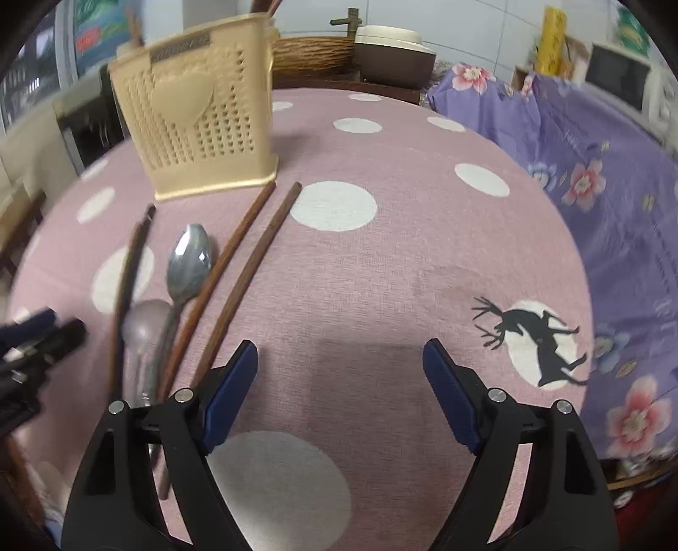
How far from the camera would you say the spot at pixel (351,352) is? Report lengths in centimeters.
13.2 centimeters
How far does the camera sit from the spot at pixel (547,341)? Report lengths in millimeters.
133 millimeters
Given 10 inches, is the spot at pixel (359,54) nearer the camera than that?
no
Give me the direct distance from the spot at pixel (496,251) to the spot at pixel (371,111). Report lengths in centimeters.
34.1 centimeters
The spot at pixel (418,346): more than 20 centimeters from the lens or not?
no
